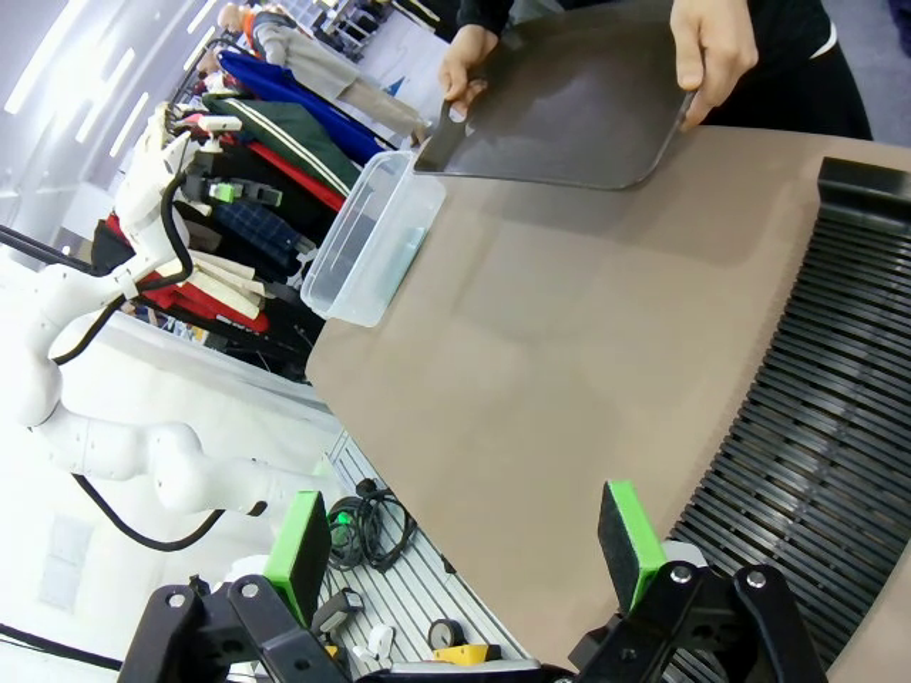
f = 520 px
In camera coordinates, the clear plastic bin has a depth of 83.2 cm.
